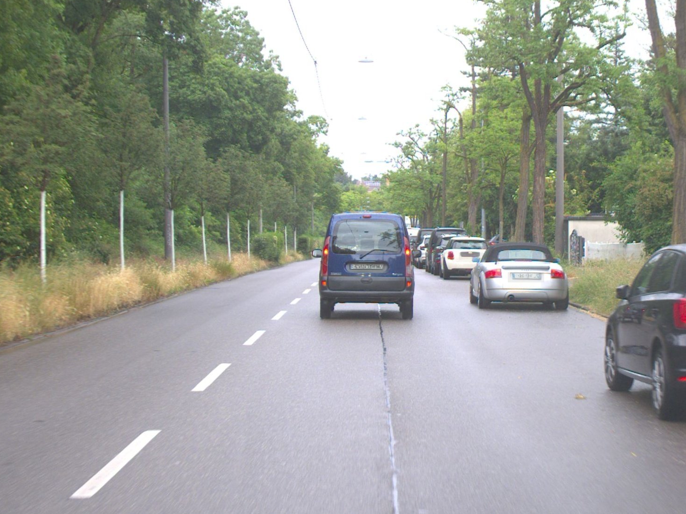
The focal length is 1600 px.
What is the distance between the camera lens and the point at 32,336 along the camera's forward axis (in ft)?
74.8

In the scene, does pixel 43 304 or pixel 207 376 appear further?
pixel 43 304

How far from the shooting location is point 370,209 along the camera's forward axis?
26.7 m

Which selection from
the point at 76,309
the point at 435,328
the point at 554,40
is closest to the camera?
the point at 435,328

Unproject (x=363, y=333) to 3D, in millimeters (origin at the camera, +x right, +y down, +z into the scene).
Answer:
(291, 1086, 22815)

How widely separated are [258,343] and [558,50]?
29.0 meters

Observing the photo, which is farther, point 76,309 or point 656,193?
point 656,193

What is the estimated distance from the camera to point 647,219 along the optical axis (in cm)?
5515

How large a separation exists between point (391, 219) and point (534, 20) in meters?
24.6

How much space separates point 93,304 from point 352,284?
485cm

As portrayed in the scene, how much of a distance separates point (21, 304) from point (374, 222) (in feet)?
20.8

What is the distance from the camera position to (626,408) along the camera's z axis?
13.8 metres

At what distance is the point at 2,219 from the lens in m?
48.4

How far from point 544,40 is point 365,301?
23.9 meters

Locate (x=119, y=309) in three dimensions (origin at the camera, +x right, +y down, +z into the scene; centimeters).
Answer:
(-420, 98, 3005)

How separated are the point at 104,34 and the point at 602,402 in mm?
65541

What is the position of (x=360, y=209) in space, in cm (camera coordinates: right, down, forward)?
(29, -80, 2681)

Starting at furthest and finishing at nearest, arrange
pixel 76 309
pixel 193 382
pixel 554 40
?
pixel 554 40
pixel 76 309
pixel 193 382

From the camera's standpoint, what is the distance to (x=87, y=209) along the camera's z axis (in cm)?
6041

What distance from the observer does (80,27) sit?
6606 centimetres

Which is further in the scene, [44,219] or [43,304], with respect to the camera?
[44,219]

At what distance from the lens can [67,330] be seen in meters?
24.8

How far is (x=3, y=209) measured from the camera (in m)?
48.2
